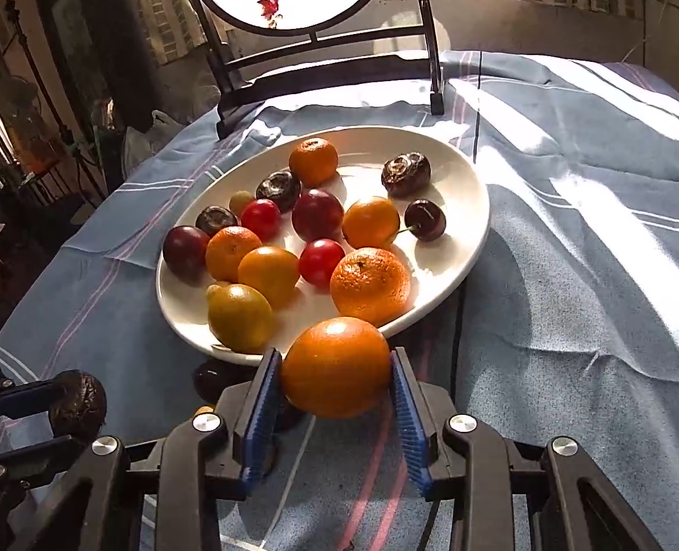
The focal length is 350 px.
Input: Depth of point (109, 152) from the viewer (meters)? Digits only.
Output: 1.447
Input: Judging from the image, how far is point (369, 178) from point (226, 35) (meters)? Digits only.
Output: 1.268
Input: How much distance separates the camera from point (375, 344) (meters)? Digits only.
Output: 0.118
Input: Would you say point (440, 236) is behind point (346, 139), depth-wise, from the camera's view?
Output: No
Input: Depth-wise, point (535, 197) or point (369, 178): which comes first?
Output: point (535, 197)
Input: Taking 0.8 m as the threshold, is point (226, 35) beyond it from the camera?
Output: Yes
